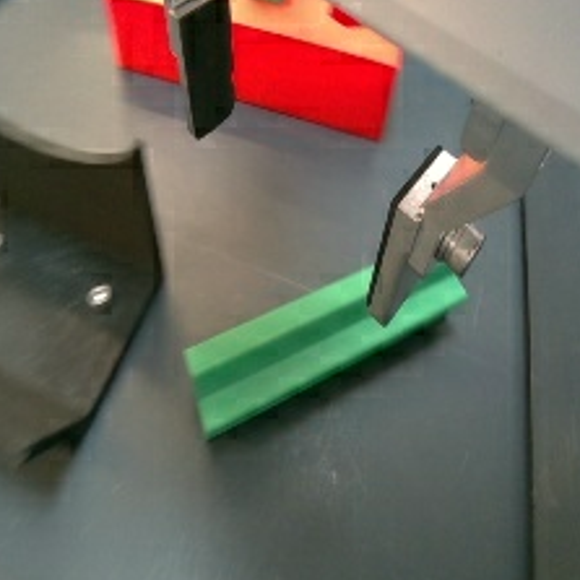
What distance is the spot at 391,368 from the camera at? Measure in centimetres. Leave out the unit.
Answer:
22.7
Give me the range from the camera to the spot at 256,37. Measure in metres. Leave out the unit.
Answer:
0.295
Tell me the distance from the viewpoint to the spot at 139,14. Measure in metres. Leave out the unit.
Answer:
0.306
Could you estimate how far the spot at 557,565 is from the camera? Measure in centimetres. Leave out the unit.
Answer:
17.4
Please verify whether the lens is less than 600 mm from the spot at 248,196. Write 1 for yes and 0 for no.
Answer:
1
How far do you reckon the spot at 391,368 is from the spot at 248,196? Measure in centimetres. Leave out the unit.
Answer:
12.8
